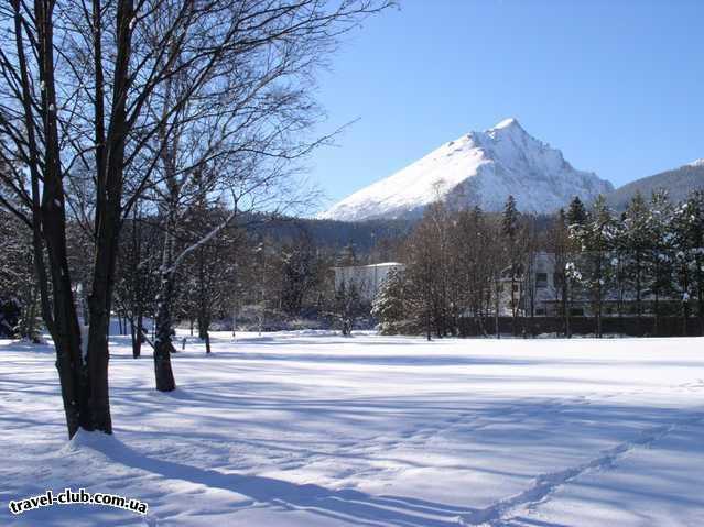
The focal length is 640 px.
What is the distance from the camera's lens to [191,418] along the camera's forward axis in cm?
878

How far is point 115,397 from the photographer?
36.8 feet

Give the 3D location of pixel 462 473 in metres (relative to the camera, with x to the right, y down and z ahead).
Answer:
(0.94, 1.80, 5.46)

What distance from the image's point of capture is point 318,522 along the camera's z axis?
14.5 feet

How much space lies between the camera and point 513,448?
6.30 metres

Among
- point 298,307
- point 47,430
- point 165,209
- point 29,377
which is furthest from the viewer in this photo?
point 298,307

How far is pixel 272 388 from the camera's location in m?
12.2

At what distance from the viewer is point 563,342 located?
1236 inches

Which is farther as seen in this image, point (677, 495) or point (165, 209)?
point (165, 209)

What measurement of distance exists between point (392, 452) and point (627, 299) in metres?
48.0

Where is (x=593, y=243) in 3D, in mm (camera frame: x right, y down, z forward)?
(18202, -1493, 48171)

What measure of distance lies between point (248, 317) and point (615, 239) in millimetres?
37249

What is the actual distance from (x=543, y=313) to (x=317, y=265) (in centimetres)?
2764

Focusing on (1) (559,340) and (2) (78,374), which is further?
(1) (559,340)

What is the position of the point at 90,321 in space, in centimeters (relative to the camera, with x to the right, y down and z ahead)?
(-276, 62, 676)

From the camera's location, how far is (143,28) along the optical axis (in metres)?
6.91

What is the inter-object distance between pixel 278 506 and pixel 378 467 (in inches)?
51.7

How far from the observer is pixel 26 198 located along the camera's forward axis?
676 cm

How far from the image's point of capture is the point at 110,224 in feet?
22.5

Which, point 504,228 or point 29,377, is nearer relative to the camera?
point 29,377

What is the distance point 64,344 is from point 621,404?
23.6 ft

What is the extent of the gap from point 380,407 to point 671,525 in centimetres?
523

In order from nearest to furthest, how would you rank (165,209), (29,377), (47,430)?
(47,430), (165,209), (29,377)
